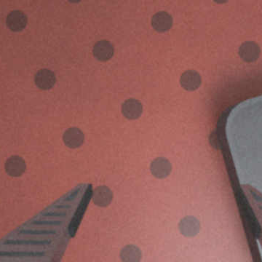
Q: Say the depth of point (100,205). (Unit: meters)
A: 0.248m
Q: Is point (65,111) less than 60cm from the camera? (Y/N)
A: Y
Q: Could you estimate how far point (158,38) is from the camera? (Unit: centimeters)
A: 24.3cm
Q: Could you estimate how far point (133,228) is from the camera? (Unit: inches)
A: 9.6in
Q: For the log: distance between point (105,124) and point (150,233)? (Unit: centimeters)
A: 10.3cm
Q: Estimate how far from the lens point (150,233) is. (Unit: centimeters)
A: 24.3cm
